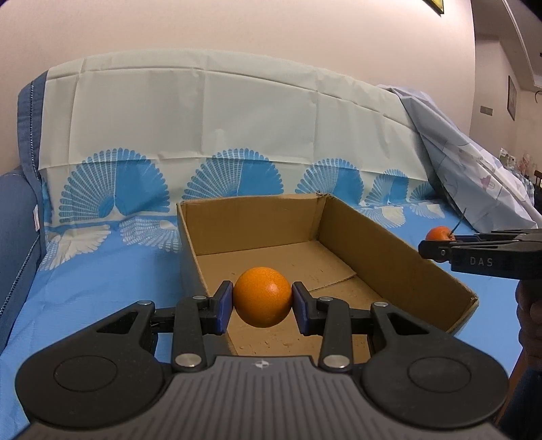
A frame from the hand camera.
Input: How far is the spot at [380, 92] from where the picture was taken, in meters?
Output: Close to 0.756m.
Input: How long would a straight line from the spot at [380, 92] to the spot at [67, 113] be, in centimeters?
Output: That's roughly 96.8cm.
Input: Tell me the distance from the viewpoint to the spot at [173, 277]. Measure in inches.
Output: 16.1in.
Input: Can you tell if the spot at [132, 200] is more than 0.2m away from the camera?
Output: yep
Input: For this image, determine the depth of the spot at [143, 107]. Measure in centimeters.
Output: The camera is 47.4cm from the spot at [143, 107].
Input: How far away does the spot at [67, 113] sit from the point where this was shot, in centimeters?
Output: The spot at [67, 113] sits about 39.4cm away.
